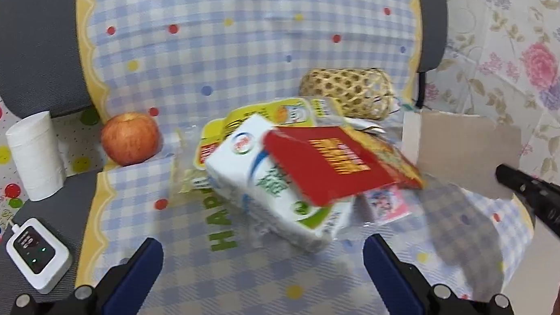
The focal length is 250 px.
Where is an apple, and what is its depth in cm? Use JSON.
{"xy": [131, 138], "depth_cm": 28.1}
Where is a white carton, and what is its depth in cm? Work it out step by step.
Pixel: (241, 171)
Edges: (225, 140), (332, 239)
Span in the image = √((332 - 225)² + (239 - 140)²) = 146 px
Real span ≈ 10.6 cm
Depth = focal length · real span / span in the image = 250 · 10.6 / 146 = 18.2 cm
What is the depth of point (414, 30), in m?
0.366
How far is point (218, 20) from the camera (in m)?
0.274
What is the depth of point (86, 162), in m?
0.453
